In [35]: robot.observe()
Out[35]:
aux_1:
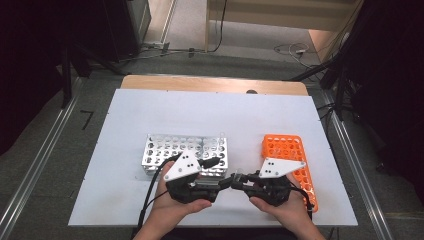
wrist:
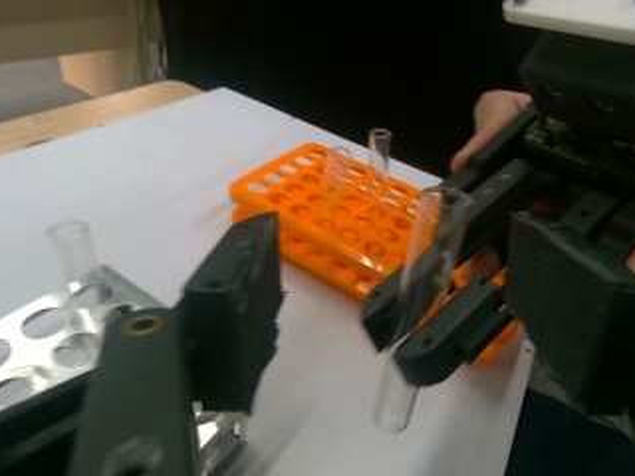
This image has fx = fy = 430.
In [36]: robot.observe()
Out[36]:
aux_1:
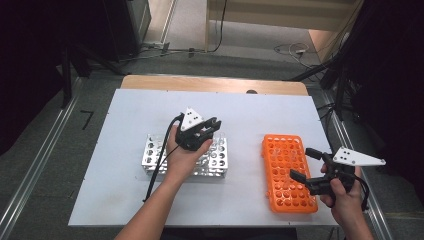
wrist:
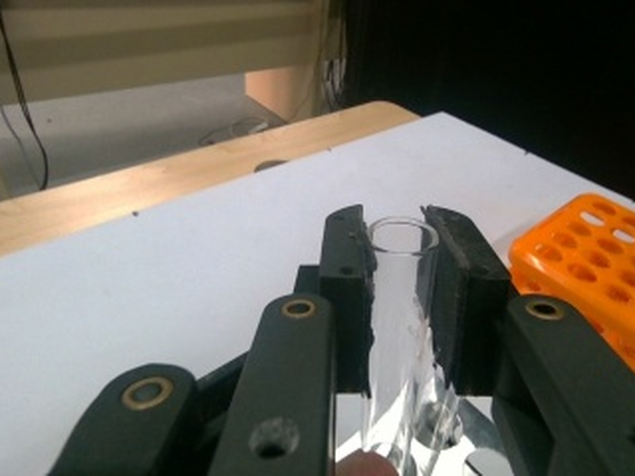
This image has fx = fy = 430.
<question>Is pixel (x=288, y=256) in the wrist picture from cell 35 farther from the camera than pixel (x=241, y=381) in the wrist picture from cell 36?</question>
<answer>yes</answer>
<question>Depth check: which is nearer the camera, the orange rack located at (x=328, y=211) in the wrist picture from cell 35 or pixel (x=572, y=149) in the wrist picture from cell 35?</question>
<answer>pixel (x=572, y=149) in the wrist picture from cell 35</answer>
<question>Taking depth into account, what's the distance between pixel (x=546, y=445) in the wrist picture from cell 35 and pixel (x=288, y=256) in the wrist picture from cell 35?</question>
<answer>22.6 centimeters</answer>
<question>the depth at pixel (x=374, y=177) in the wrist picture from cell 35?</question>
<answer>34.2 centimeters</answer>
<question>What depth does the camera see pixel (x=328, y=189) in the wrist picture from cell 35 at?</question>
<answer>37.0 centimeters</answer>
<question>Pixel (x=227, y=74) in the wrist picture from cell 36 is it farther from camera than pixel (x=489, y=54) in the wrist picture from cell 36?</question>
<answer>yes</answer>
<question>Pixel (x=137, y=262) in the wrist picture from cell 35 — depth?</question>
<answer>34.4 centimeters</answer>
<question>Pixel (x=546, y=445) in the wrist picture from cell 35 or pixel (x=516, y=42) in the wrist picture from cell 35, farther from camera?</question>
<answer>pixel (x=516, y=42) in the wrist picture from cell 35</answer>
